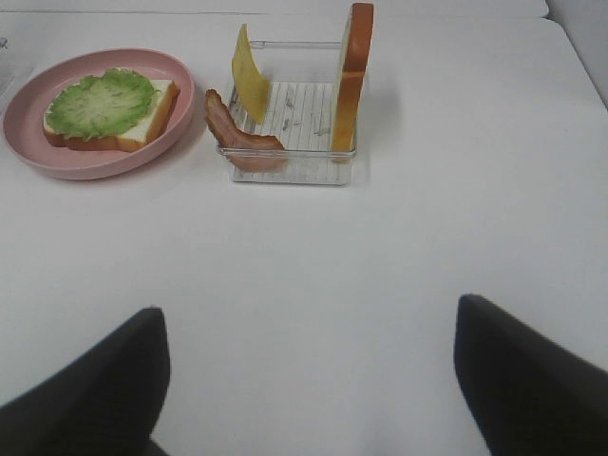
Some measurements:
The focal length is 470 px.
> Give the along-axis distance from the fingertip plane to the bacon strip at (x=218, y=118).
0.342 m
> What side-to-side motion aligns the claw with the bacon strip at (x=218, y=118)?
Left: 0.072 m
